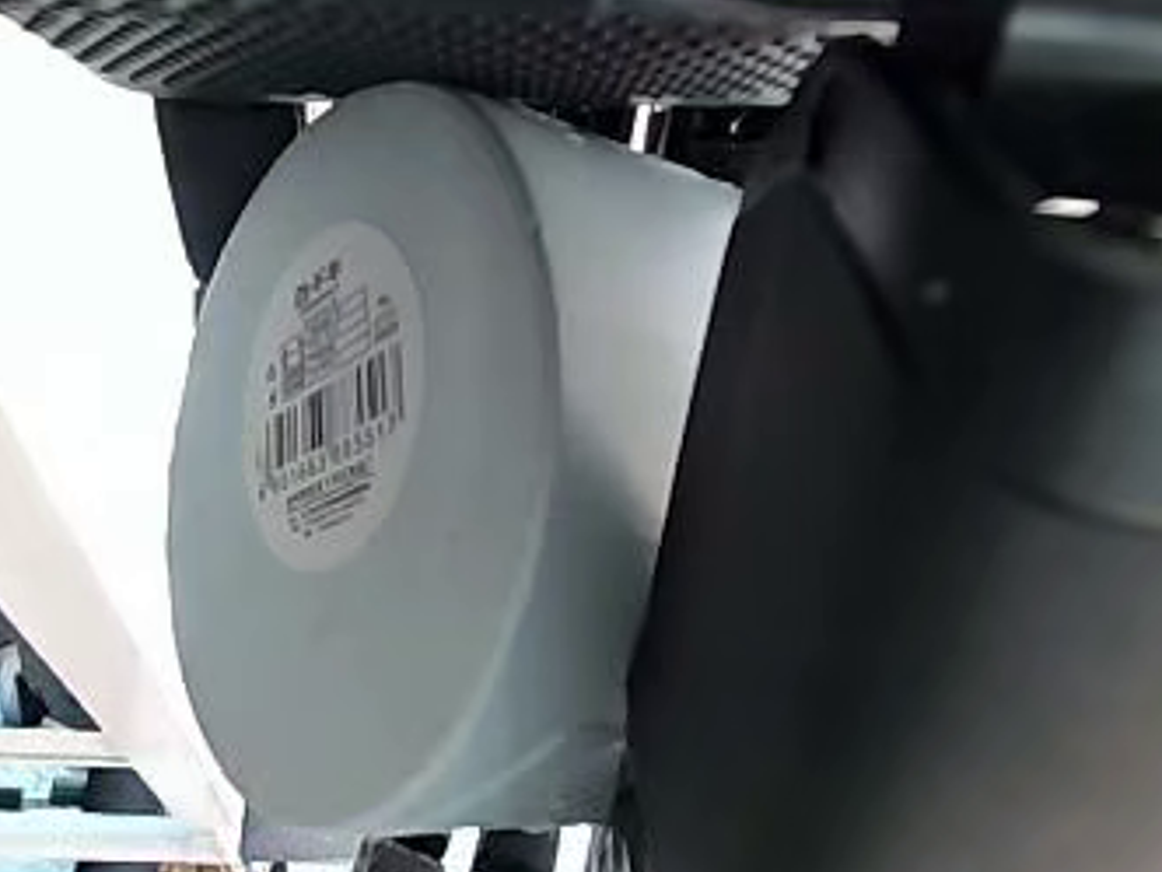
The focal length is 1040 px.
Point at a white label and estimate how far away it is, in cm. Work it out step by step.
Location: (334, 397)
Opposite edges: (334, 229), (334, 565)
Apparent span = 565 - 229 = 336 px
Real span ≈ 3.1 cm
Distance = focal length * real span / apparent span = 1040 * 3.1 / 336 = 9.6 cm
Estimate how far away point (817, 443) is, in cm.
5.2
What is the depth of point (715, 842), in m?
0.063
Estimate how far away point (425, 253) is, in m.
0.086
